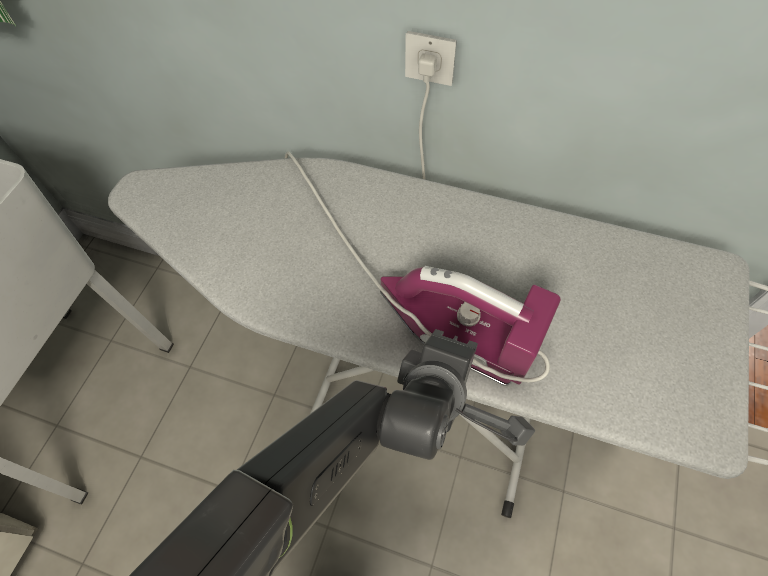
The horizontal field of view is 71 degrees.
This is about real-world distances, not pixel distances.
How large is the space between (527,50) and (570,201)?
348mm

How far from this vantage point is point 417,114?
3.336ft

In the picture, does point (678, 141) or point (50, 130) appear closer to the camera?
point (678, 141)

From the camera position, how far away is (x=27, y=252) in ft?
3.649

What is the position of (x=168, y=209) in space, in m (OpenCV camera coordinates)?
(-0.392, -0.143, 0.972)

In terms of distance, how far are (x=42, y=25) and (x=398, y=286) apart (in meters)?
1.004

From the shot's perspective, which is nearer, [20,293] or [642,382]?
[642,382]

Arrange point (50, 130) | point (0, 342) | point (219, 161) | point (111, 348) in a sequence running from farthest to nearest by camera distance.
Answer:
point (111, 348), point (50, 130), point (219, 161), point (0, 342)

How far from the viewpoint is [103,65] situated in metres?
1.197

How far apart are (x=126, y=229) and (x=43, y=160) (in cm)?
33.1

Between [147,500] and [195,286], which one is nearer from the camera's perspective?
[195,286]

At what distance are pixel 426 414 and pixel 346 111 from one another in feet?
2.462

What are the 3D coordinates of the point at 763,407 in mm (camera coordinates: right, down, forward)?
(1165, 367, 1643)

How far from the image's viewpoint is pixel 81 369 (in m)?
1.770

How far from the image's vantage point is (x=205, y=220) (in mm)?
957

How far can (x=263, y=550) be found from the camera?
29.3 cm

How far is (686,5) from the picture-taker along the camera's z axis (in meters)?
0.706

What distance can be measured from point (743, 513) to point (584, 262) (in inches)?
44.42

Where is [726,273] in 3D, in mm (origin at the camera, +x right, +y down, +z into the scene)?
(559, -24, 873)

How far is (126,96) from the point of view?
126.4cm

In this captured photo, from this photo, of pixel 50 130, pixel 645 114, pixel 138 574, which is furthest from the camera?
pixel 50 130

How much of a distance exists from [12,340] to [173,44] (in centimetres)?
71.0

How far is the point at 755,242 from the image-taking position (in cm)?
101.0
